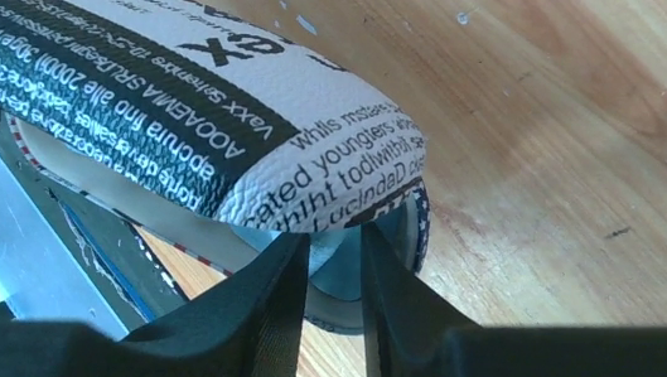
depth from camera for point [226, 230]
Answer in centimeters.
Approximately 17.3 cm

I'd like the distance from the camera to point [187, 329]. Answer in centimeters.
Approximately 7.6 cm

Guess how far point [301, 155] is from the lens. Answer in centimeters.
Approximately 8.4 cm

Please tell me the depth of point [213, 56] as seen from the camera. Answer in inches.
Approximately 3.8 in

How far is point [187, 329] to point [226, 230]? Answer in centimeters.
Approximately 9.8 cm

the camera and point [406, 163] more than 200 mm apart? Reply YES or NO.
NO

